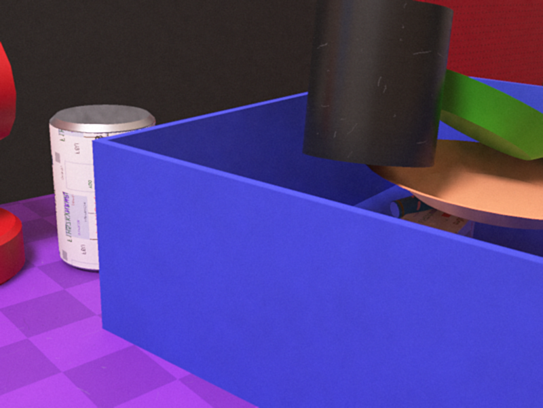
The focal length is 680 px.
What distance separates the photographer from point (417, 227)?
0.27m

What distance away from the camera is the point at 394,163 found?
428 millimetres

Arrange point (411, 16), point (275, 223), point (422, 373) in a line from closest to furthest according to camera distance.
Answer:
point (422, 373) < point (275, 223) < point (411, 16)

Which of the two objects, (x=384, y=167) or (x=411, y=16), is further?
(x=384, y=167)

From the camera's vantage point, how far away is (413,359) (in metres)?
0.29

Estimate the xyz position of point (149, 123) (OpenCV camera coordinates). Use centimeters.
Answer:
(-8.6, -5.7, 48.1)

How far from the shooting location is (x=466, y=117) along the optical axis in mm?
500

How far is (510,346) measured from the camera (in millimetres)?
258

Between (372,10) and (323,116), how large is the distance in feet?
0.24

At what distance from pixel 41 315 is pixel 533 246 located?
0.39 metres

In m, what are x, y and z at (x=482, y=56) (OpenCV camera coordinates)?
(0.708, -0.494, 2.273)

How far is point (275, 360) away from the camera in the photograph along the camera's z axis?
33.7 cm

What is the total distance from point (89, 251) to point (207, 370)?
15.9 centimetres

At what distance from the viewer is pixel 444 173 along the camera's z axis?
0.55 m

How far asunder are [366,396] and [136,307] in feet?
0.50

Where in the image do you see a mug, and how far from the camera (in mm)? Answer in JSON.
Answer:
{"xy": [377, 81], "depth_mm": 419}

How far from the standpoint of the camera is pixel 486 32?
2249 mm

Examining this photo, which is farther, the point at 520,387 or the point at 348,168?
the point at 348,168

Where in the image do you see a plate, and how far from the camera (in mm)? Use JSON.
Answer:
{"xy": [491, 117], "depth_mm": 487}
